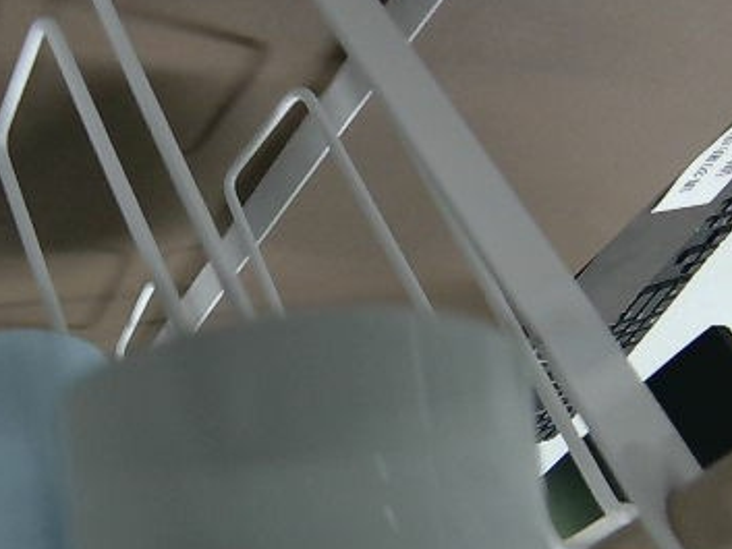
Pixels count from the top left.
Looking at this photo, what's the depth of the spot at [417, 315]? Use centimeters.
The estimated depth of the spot at [417, 315] from the camera is 11.3 cm.
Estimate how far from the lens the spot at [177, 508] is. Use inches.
The estimated depth of the spot at [177, 508] from the camera is 4.2 in.
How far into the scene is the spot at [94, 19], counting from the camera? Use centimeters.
The camera is separated from the spot at [94, 19] by 23.1 cm.
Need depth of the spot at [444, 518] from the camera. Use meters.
The distance between the lens and the spot at [444, 518] is 0.108 m.
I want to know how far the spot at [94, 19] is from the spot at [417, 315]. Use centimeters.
In the real scene, the spot at [94, 19] and the spot at [417, 315] are separated by 15.4 cm, point to point.
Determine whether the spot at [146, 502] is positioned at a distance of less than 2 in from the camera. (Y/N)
N
